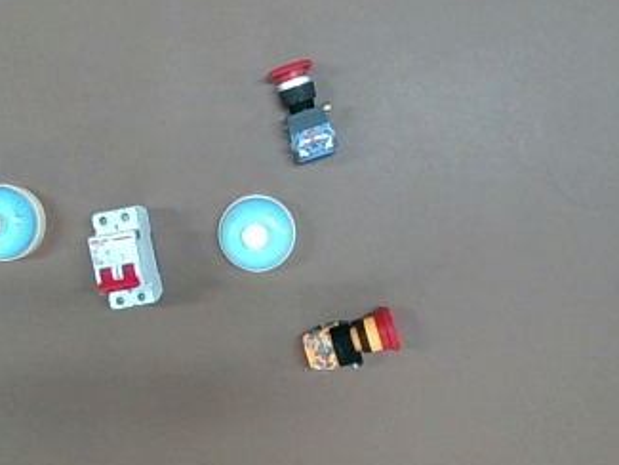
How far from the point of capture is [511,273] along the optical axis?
62.8cm

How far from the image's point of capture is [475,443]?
0.639 m

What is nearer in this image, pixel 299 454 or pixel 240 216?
pixel 240 216

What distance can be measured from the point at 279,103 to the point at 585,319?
0.319 meters

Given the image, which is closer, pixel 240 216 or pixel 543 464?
pixel 240 216

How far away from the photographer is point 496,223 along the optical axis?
625 mm

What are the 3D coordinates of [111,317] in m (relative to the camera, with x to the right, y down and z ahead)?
(-0.170, 0.073, 0.628)

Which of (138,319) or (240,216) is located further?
(138,319)

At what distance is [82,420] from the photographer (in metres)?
0.634

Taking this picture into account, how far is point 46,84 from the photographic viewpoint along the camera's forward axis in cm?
61.2

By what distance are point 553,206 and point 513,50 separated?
0.134 metres

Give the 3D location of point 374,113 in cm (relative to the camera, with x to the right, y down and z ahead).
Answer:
(5.4, -9.8, 61.7)

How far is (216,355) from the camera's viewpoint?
63.1 centimetres

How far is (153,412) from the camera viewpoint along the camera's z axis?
24.98 inches

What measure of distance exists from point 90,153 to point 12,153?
0.065 m

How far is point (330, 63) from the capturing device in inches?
24.15

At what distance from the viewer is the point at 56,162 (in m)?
0.618

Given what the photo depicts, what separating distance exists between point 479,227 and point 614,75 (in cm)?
16.7

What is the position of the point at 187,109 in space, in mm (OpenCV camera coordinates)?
(-101, -101, 615)

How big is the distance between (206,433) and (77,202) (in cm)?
22.7

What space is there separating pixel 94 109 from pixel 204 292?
0.582 feet
